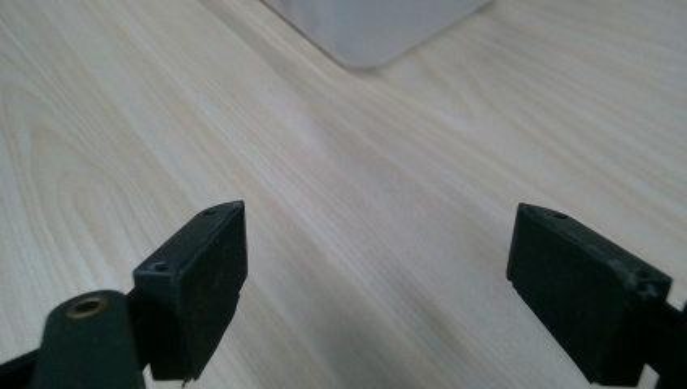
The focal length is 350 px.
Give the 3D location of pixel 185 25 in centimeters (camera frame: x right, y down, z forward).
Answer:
(-9.9, -10.6, 21.9)

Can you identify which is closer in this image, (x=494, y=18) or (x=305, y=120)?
(x=305, y=120)

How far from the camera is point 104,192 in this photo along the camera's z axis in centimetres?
15.8

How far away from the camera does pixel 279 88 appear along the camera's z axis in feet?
0.627

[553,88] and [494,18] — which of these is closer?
[553,88]

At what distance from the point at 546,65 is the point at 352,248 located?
158 mm

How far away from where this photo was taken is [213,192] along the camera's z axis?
0.158 meters

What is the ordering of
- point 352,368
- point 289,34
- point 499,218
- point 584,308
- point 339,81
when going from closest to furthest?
point 584,308, point 352,368, point 499,218, point 339,81, point 289,34

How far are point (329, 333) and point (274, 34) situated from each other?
17.5 centimetres

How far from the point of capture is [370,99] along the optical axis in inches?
7.35

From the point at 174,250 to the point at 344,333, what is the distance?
78mm

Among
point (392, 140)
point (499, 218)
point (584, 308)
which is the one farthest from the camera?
point (392, 140)

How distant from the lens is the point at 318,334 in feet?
0.418

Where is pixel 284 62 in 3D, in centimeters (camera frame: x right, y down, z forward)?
(-3.4, -7.6, 20.1)

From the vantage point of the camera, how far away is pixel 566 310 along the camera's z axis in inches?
2.93

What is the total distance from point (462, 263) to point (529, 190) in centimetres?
5.0

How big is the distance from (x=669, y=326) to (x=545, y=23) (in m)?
0.216

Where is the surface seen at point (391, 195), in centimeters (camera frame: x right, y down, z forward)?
(2.1, 0.0, 15.8)

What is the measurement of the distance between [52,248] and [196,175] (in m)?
0.064

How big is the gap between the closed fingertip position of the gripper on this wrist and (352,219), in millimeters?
39

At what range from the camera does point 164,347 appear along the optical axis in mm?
65

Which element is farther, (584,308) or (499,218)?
(499,218)

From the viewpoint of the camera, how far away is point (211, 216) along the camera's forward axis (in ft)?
0.276

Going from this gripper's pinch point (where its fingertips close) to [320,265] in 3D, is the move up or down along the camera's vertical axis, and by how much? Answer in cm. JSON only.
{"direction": "down", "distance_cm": 2.2}

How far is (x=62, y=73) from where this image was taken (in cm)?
19.6

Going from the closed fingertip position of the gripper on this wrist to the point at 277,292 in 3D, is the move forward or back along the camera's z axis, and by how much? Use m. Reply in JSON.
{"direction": "forward", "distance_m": 0.023}

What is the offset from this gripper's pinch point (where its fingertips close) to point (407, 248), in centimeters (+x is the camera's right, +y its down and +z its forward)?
(1.7, 1.6, 3.2)
